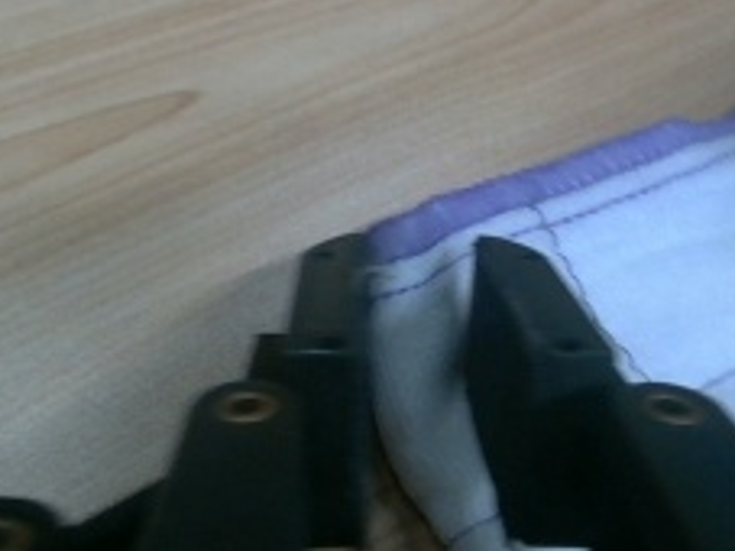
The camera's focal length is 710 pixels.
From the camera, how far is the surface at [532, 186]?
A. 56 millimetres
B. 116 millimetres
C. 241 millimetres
B. 116 millimetres
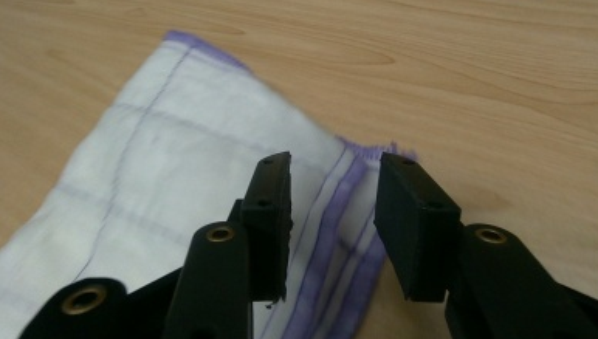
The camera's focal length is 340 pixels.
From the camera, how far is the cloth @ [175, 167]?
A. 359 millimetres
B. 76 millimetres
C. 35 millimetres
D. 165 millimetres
D. 165 millimetres
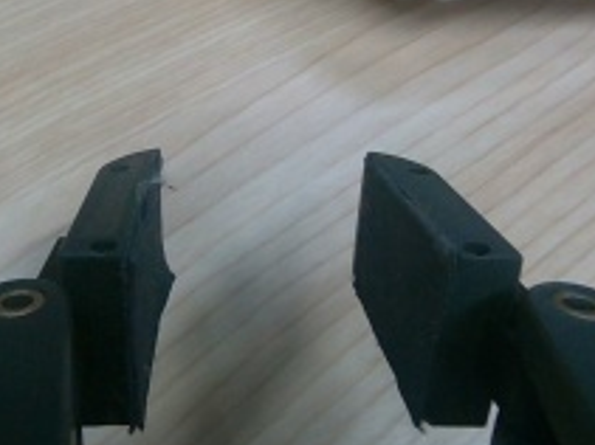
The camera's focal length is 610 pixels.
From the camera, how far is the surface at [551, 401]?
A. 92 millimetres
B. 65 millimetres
B. 65 millimetres
